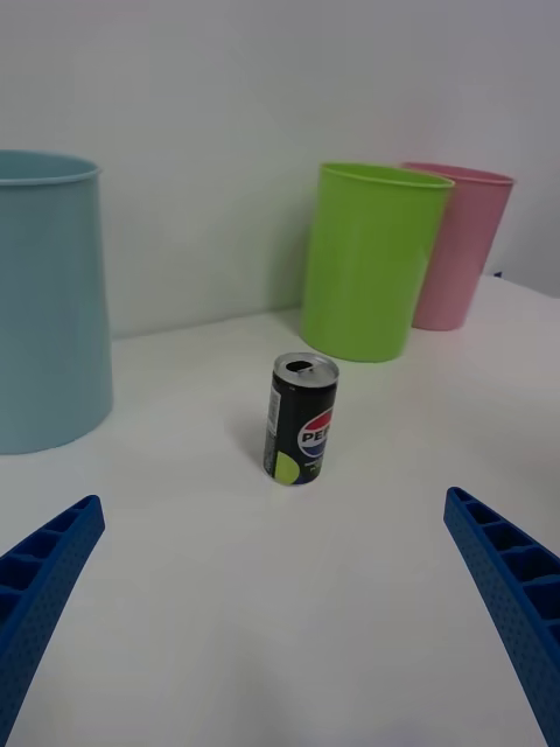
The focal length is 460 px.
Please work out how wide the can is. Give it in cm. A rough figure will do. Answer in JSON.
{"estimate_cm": 5}
